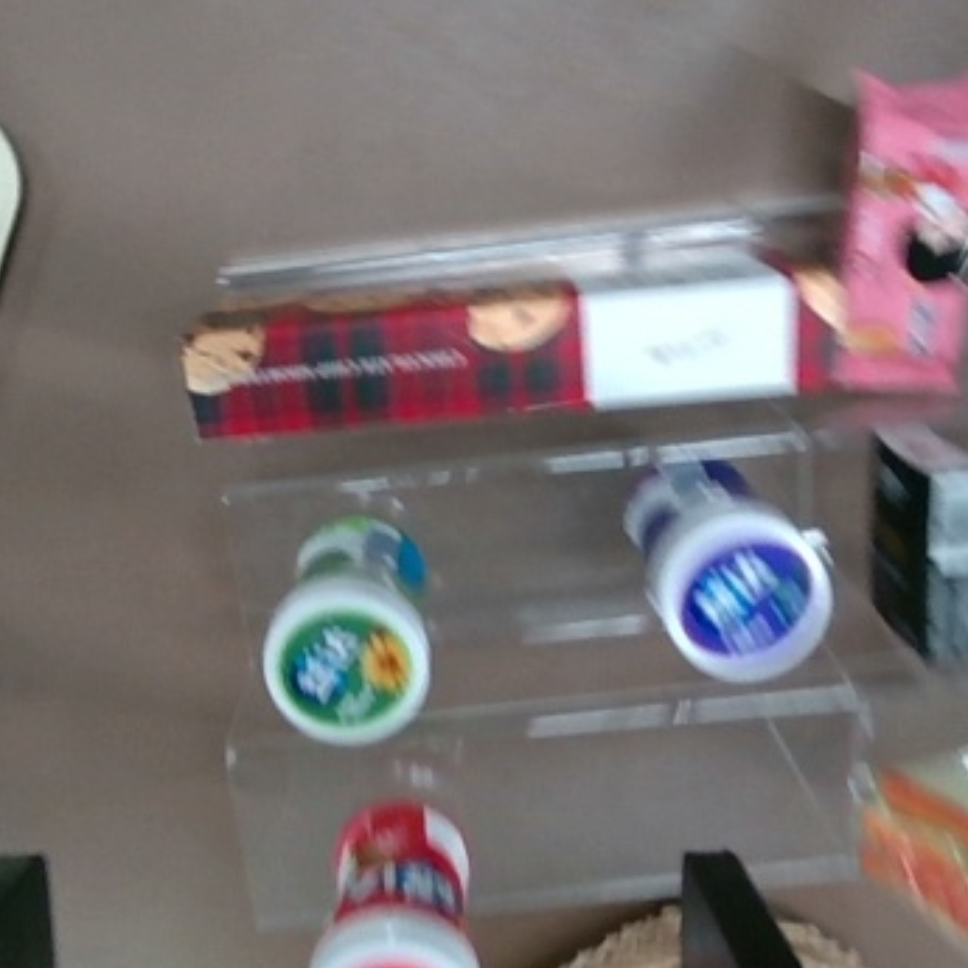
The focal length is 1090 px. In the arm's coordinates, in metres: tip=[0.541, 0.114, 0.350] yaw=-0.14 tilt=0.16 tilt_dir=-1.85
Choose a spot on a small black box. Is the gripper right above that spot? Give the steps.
Small black box: at (932, 531)
Spot straight below the gripper: (441, 388)
Error right in the picture ~ 0.174 m
Error up in the picture ~ -0.028 m
Picture right, in the arm's axes = (cos(yaw), sin(yaw)) = (cos(-0.14), sin(-0.14)) = (0.990, -0.140)
Picture up, in the arm's axes = (-sin(yaw), cos(yaw)) = (0.140, 0.990)
Move = error right * picture right + error up * picture up = 0.174 * (0.990, -0.140) + (-0.028) * (0.140, 0.990) = (0.168, -0.052) m
Goal = tip + move = (0.541, 0.114) + (0.168, -0.052) = (0.709, 0.062) m
Distance to move = sqrt(0.168**2 + (-0.052)**2) = 0.176 m
Lined up (within 0.02 m)? 0.176 >= 0.02, so no
